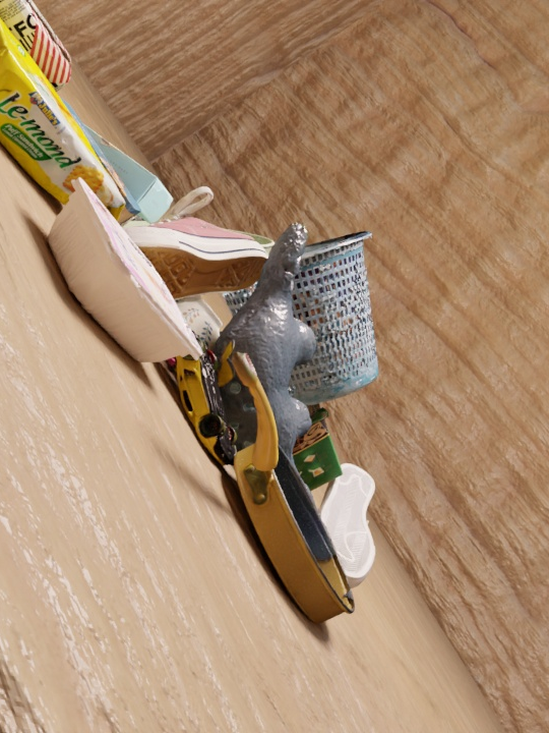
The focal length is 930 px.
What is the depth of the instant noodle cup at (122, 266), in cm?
86.5
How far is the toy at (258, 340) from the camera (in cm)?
106.5
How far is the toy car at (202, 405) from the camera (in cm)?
97.6
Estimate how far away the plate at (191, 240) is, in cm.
129.4
